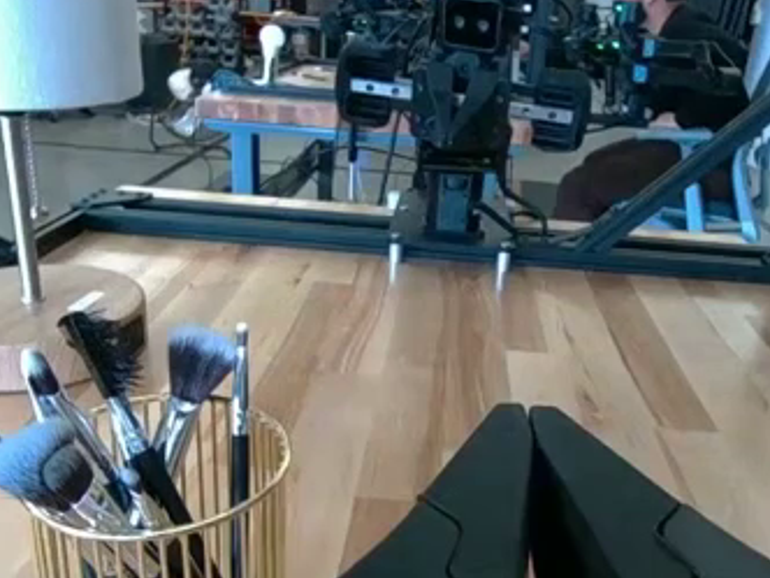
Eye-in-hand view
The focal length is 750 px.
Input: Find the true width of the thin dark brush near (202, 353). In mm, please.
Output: Close to 21mm.
